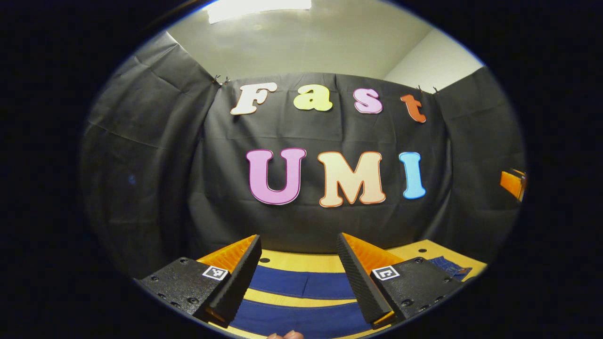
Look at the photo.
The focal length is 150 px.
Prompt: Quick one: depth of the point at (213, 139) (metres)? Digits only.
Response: 0.784

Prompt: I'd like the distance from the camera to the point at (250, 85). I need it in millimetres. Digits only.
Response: 907

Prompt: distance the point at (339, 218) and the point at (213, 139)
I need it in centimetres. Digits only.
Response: 86.9

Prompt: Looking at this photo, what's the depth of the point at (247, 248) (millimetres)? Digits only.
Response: 116

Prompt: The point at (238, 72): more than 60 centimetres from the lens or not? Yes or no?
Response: yes

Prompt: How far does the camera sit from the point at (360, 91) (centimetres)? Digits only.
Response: 81.8

